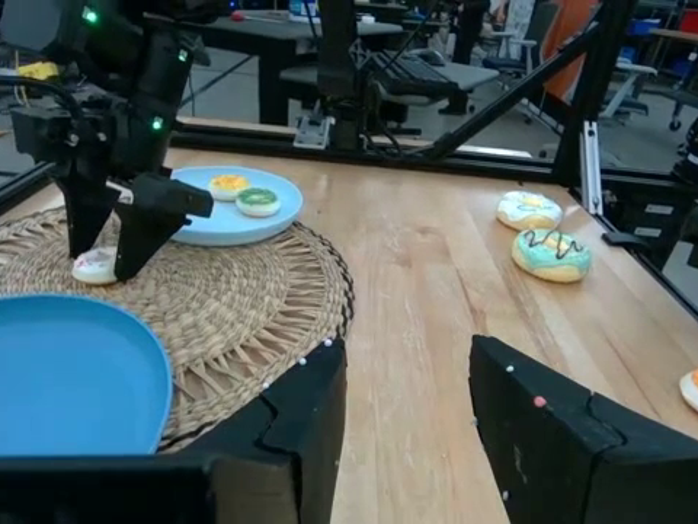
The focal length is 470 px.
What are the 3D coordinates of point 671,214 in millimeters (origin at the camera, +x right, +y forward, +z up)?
(536, 765, 79)

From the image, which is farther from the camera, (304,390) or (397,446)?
(397,446)

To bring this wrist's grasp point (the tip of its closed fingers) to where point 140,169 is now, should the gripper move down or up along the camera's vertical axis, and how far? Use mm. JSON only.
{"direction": "up", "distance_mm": 94}

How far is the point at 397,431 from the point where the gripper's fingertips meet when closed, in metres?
0.217

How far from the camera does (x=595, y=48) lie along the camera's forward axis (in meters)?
0.662

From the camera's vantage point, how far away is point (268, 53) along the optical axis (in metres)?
1.037

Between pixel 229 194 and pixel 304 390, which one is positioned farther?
pixel 229 194

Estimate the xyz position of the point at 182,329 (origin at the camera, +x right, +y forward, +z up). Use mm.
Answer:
(-128, 364, -52)

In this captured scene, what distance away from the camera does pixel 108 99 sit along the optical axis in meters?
0.373

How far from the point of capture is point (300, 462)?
6.1 centimetres

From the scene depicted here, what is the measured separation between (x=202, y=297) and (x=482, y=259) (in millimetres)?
296

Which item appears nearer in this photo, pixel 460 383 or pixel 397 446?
pixel 397 446

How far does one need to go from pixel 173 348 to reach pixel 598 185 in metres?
0.624

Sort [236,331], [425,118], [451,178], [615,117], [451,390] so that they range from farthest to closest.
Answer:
[615,117]
[425,118]
[451,178]
[236,331]
[451,390]

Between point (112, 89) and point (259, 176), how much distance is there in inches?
9.63

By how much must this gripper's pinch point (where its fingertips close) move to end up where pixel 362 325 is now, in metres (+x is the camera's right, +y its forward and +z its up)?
(-0.001, 0.290, -0.033)

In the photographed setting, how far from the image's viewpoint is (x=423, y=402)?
0.329m

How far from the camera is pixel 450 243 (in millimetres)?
541

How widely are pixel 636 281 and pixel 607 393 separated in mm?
209

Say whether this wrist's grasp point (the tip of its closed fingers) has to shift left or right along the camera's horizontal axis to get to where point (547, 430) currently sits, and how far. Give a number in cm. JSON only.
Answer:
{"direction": "right", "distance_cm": 1.7}

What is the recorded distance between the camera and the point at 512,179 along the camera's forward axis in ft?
2.460

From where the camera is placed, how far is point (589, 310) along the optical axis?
44.6 cm

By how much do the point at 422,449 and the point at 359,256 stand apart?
0.782 feet

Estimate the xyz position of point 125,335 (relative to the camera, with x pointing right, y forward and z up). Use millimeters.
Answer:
(-147, 312, -48)

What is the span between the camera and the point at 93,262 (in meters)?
0.402

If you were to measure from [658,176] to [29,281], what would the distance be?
88.5cm

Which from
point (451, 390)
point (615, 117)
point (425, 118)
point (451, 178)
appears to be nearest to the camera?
point (451, 390)
